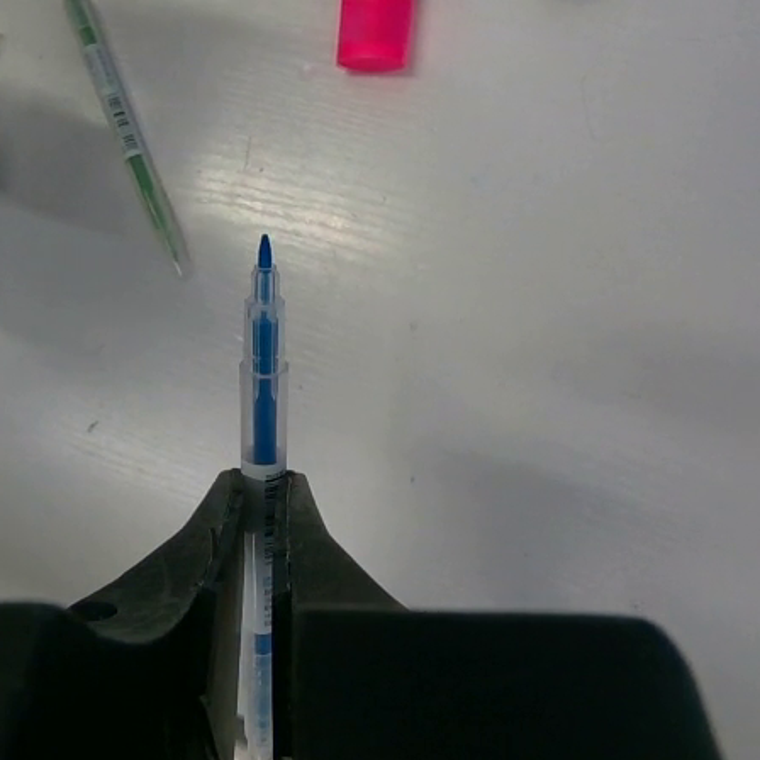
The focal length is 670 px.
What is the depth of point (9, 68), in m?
0.286
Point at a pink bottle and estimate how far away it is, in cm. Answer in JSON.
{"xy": [374, 26], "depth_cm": 23.7}
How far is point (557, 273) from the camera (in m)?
0.249
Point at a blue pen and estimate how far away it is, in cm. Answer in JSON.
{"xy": [265, 380], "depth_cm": 13.3}
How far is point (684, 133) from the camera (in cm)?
23.2
